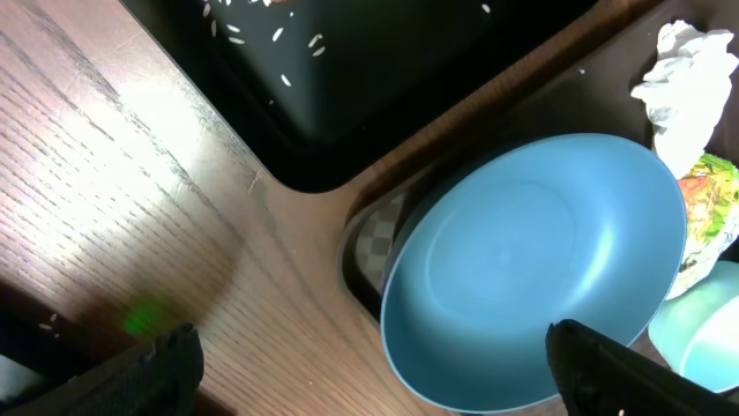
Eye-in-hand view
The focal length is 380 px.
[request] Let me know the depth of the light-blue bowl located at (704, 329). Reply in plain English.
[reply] Approximately 28.0 cm.
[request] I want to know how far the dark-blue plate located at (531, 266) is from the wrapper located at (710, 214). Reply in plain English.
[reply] Approximately 12.3 cm.
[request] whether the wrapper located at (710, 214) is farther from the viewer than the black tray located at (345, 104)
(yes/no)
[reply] yes
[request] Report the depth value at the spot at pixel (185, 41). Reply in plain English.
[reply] Depth: 17.0 cm.
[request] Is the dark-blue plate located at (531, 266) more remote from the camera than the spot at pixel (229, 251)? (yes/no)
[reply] yes
